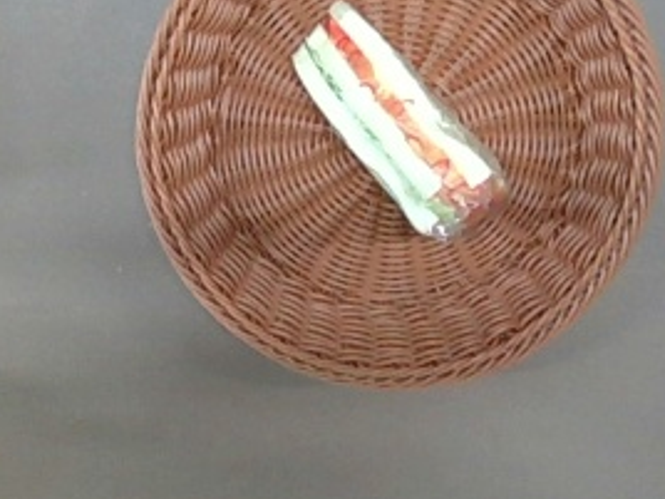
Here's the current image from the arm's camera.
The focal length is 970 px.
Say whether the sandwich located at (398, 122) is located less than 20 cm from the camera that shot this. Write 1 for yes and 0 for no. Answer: 0
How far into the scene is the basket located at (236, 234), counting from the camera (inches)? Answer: 23 in.
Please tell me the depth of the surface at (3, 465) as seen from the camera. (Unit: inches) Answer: About 26 in from the camera.
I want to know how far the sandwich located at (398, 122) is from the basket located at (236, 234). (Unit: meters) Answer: roughly 0.15 m
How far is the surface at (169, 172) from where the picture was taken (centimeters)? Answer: Looks like 55 cm.
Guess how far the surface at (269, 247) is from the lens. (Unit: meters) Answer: The depth is 0.60 m.
